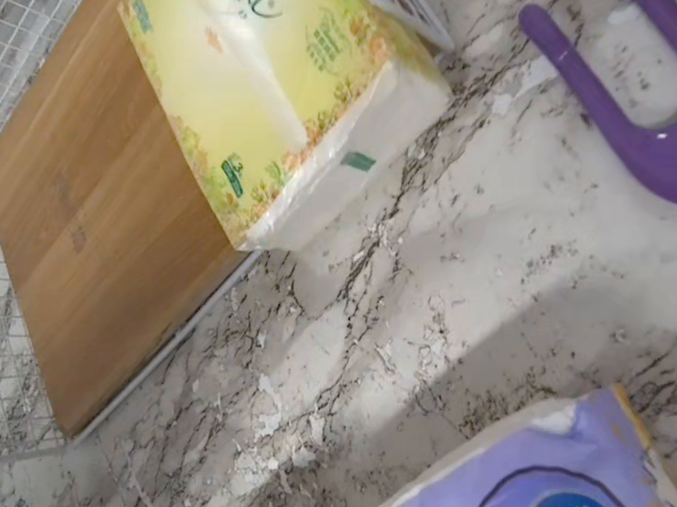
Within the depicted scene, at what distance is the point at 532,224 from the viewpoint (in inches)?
9.38

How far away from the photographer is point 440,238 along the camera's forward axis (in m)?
0.259

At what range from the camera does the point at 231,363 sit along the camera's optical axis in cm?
31.9

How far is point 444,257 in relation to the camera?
25.7 centimetres

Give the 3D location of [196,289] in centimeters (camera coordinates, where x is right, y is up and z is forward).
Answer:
(-6.8, -1.7, 32.1)

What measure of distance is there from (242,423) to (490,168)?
160mm

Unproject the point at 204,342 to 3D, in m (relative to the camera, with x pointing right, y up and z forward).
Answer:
(-0.066, -0.042, 0.332)

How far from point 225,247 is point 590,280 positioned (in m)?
0.164

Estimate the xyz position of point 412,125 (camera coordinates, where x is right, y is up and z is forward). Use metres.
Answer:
(0.028, 0.043, 0.244)

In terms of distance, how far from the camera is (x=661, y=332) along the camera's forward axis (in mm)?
211

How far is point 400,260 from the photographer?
0.882 feet

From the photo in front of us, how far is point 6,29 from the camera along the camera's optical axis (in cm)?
46.5

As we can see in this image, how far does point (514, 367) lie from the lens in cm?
23.8

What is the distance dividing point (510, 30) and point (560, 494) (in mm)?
159

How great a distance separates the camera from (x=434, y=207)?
10.31 inches
